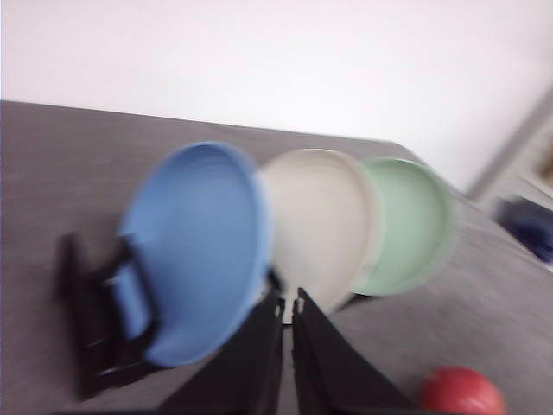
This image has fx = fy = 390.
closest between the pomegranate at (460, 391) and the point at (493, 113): The pomegranate at (460, 391)
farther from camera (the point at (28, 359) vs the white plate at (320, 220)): The white plate at (320, 220)
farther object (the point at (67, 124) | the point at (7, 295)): The point at (67, 124)
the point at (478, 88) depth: 1243 millimetres
